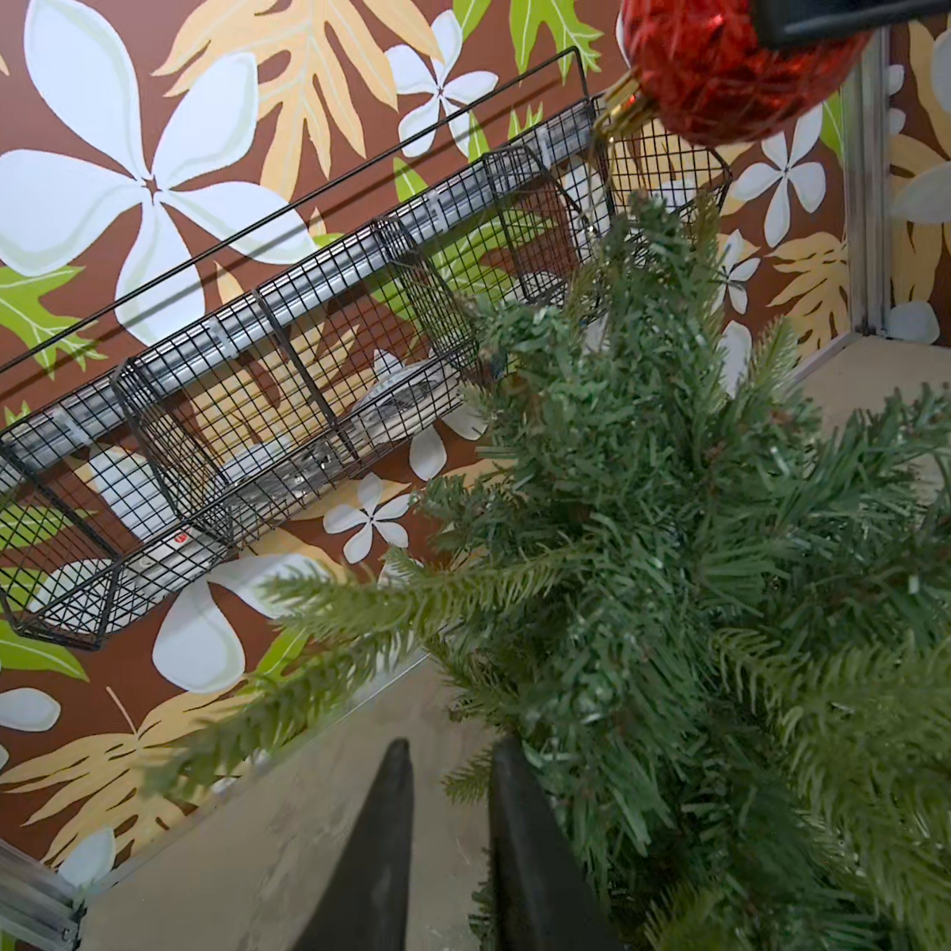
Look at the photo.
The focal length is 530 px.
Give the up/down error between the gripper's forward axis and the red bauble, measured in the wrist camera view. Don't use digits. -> Up by eleven centimetres.
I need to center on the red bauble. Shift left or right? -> Right.
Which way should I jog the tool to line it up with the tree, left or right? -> Right.
